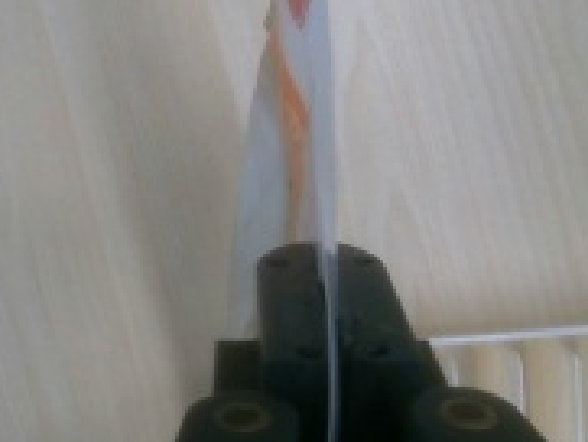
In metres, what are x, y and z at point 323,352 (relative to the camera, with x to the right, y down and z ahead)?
(0.003, 0.016, 0.083)

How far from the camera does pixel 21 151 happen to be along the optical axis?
339 millimetres

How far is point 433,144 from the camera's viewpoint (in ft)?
1.137

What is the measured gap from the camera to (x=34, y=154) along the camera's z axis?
13.35 inches

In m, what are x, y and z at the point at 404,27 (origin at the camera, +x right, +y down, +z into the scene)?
(0.052, -0.092, 0.347)

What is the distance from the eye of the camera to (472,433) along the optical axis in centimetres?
6.9

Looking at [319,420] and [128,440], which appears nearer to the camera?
[319,420]

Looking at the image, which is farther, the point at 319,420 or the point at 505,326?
the point at 505,326

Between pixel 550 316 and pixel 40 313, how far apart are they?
248 millimetres

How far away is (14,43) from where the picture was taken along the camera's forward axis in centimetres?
34.0

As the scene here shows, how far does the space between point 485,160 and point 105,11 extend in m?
0.197

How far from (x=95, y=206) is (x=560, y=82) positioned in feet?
0.759

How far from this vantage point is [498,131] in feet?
1.141

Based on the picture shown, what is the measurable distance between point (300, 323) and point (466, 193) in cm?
27.2

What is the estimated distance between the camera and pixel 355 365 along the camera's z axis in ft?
0.265

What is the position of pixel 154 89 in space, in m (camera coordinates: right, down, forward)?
(-0.068, -0.064, 0.342)

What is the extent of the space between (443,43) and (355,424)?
0.295 meters

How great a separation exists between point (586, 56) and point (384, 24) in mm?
97

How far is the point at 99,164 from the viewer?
1.116 feet

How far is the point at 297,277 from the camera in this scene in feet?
0.345
